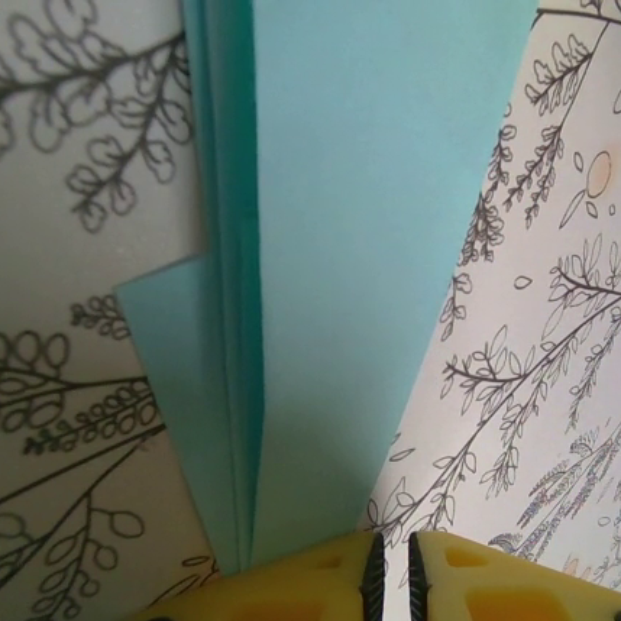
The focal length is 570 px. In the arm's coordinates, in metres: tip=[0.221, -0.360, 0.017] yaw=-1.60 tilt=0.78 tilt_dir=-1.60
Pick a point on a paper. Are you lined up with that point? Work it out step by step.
Paper: at (382, 94)
Going straight down, the gripper lands at: (375, 541)
Error right in the picture ≈ -0.002 m
Error up in the picture ≈ 0.070 m
Picture right, in the arm's axes = (cos(yaw), sin(yaw)) = (cos(-1.60), sin(-1.60)) = (-0.029, -1.000)
Picture up, in the arm's axes = (-sin(yaw), cos(yaw)) = (1.000, -0.029)
Move = error right · picture right + error up · picture up = -0.002 · (-0.029, -1.000) + 0.070 · (1.000, -0.029) = (0.070, 0.000) m
Goal = tip + move = (0.221, -0.360) + (0.070, 0.000) = (0.291, -0.360) m
Distance to move = √(0.070² + 0.000²) = 0.070 m
Lined up (within 0.02 m)? 0.070 ≥ 0.02, so no
